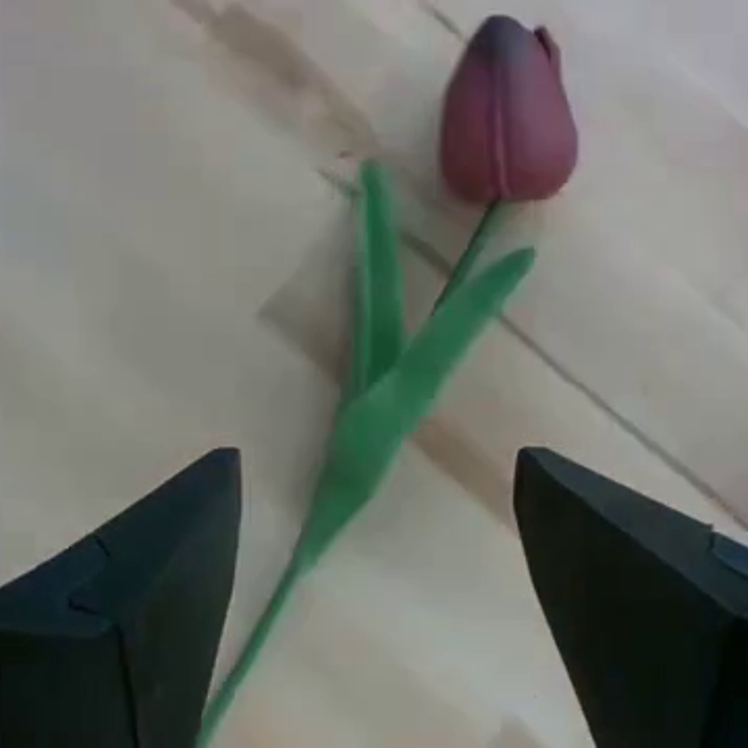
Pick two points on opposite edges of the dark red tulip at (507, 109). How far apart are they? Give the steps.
Real span ≈ 3.2 cm
Endpoints: (443, 109), (570, 109)
Span in pixels = 570 - 443 = 127 px
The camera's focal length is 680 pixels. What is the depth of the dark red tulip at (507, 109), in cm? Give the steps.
Depth = focal length × real span / span in pixels = 680 × 3.2 / 127 = 17.1 cm
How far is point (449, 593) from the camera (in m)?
0.205
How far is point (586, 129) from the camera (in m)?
0.197
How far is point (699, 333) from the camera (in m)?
0.197
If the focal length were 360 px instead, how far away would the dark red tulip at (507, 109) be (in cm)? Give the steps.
Depth = focal length × real span / span in pixels = 360 × 3.2 / 127 = 9.1 cm
